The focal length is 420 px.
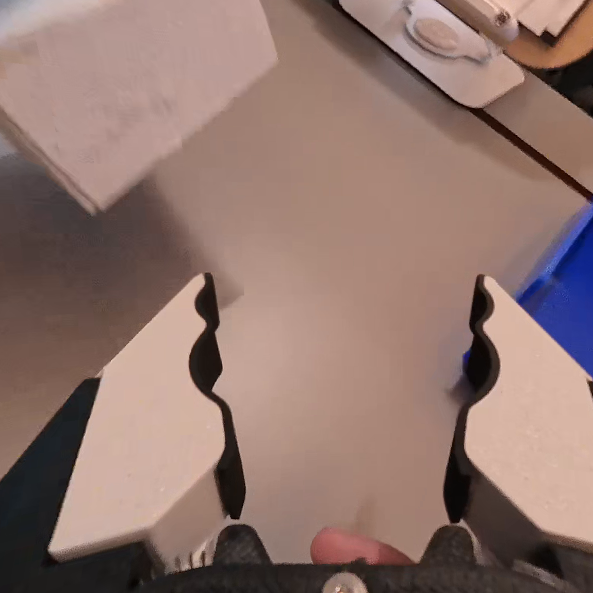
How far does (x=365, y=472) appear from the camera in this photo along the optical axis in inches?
9.30

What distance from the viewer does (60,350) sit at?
0.243 meters

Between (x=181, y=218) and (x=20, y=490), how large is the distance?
0.252 meters

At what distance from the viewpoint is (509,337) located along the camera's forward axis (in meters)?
0.094

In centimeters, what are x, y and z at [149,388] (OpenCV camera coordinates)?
(-2.9, 1.9, 8.8)

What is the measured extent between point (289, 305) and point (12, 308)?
156 millimetres

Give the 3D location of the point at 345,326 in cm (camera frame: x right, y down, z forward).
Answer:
(3.6, 2.1, 28.4)

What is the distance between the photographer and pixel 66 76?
0.154 metres

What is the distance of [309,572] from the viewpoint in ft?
0.169

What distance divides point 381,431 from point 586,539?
0.203 meters

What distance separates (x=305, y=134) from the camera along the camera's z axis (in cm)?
38.0

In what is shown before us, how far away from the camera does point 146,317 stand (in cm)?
26.2

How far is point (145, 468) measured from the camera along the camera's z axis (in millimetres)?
71

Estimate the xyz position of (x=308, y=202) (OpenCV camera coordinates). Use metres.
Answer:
(0.012, -0.075, 0.337)

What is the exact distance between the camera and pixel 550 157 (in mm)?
450
